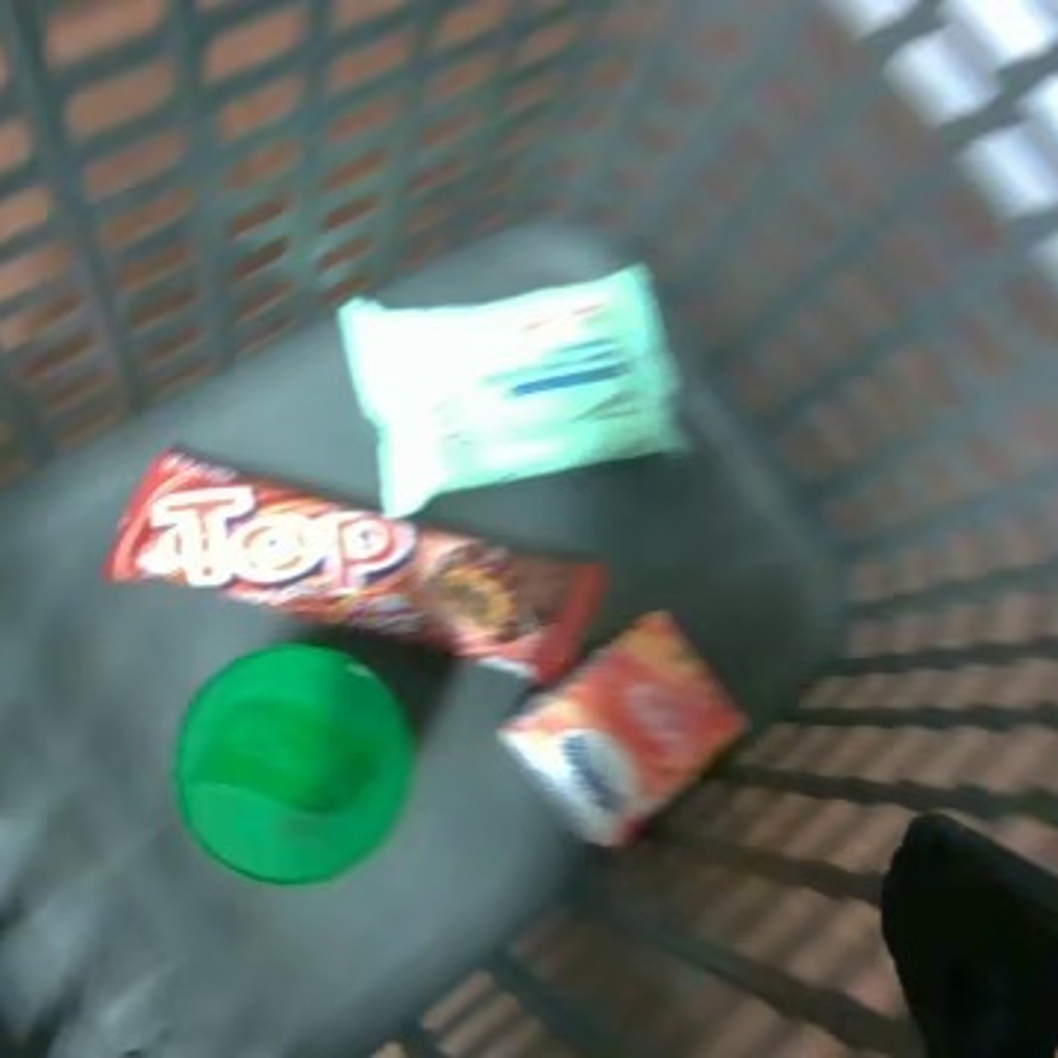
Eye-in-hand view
Mirror this picture across its horizontal midline: is the green round lid now right or left of centre? Answer: Left.
Going to the green round lid after the small orange packet at x=621, y=733, would the gripper head right or left? Answer: Left.
